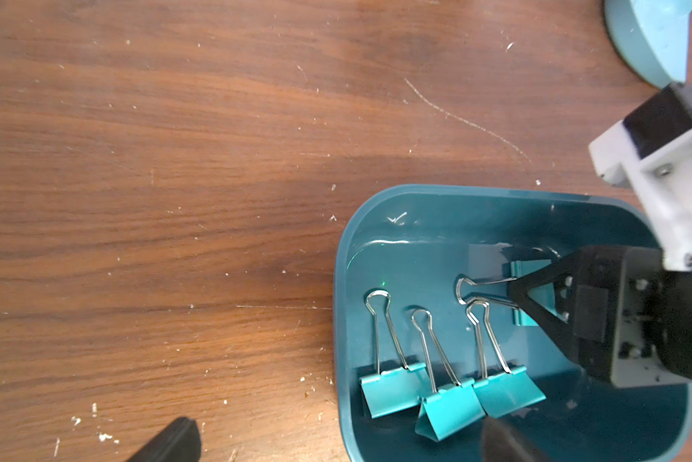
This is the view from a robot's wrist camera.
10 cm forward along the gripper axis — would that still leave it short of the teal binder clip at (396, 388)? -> Nope
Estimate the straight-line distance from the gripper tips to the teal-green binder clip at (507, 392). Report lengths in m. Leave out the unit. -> 0.192
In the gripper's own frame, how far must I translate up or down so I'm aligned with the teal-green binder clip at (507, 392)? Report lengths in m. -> down 0.104
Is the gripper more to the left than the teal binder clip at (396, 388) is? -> Yep
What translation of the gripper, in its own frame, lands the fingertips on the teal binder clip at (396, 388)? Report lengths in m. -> right 0.042, then down 0.087, then forward 0.083
